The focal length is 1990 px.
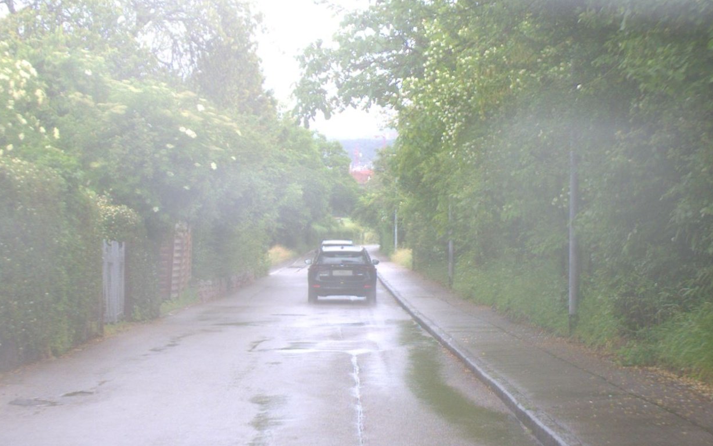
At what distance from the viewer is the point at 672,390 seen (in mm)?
16825

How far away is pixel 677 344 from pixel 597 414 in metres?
5.02

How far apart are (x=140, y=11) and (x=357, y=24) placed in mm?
15663

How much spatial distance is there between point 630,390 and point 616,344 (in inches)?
266

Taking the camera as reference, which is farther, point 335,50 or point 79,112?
point 79,112

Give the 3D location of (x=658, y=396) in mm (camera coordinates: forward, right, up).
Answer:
(16395, 2492, -1427)

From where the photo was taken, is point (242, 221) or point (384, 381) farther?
point (242, 221)

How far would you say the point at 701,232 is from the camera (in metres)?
21.0

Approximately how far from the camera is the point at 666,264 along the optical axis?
20842mm

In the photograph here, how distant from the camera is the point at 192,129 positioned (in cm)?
3753

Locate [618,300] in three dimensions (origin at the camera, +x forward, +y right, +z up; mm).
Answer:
(26616, 3516, -1023)

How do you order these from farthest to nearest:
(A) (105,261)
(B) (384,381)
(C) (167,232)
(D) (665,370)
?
1. (C) (167,232)
2. (A) (105,261)
3. (B) (384,381)
4. (D) (665,370)

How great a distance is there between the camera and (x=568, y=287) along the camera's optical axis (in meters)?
32.6

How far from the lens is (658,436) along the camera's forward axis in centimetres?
1354

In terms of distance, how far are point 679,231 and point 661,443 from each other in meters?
8.34

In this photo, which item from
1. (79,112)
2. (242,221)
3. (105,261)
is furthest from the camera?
(242,221)

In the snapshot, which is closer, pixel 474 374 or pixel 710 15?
pixel 710 15

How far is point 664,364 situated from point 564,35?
16.4 feet

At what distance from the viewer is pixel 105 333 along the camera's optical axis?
29.1 metres

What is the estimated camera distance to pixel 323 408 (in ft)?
56.8

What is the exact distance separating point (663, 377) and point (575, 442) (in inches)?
209

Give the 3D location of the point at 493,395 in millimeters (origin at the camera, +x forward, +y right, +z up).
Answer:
(18661, 1286, -1608)

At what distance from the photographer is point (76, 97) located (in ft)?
127
